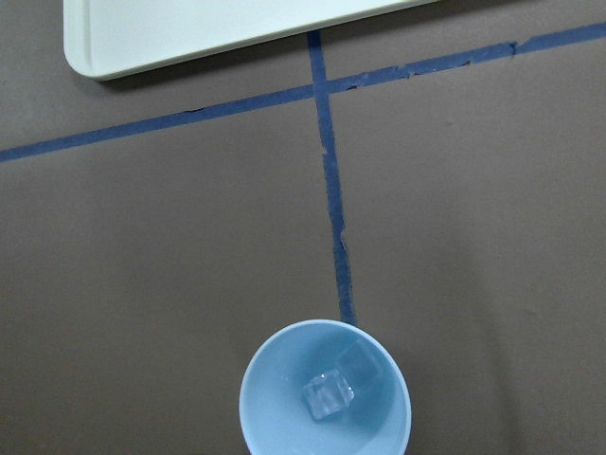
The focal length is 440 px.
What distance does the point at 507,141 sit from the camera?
273 millimetres

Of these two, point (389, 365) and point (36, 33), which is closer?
point (389, 365)

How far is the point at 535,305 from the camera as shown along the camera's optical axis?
0.257 metres

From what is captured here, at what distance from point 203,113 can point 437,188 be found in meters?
0.174

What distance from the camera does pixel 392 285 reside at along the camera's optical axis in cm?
27.6

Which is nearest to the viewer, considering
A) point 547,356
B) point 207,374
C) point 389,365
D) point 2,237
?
point 389,365

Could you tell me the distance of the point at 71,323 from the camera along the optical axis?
319 mm

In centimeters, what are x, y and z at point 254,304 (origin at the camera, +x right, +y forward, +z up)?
(-3.3, 29.3, -5.3)

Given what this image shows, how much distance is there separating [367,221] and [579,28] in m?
0.179

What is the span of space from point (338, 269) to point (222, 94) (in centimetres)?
15.3

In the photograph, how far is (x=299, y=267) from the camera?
0.951 feet

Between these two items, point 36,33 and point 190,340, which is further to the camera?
point 36,33

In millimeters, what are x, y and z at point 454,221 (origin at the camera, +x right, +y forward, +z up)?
(94, 273, 3)

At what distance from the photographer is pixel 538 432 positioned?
24.8cm

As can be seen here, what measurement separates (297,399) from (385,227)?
0.118m

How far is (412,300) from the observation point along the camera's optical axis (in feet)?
0.893

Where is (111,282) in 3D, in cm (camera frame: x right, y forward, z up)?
(-14.0, 31.7, -4.0)

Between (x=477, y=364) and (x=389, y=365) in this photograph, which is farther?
(x=477, y=364)

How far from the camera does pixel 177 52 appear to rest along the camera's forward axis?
32.7 cm

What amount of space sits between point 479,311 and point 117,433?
0.830 feet

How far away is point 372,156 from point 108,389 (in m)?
0.243

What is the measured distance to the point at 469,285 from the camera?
26.7 cm

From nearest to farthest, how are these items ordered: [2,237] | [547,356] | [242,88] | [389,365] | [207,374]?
[389,365]
[547,356]
[207,374]
[242,88]
[2,237]
